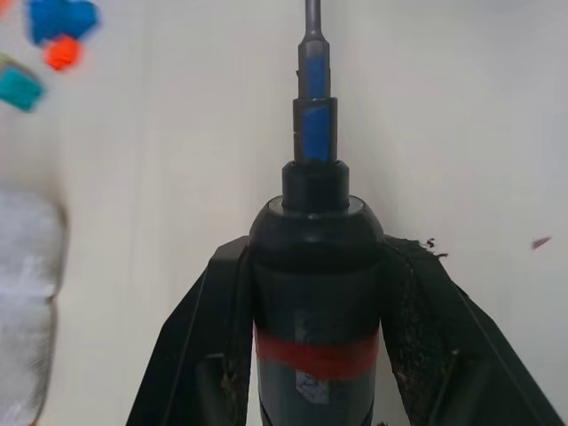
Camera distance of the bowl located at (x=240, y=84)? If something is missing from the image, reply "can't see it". can't see it
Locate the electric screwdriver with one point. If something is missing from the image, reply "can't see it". (x=317, y=267)
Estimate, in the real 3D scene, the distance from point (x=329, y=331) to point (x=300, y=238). ~0.022 m
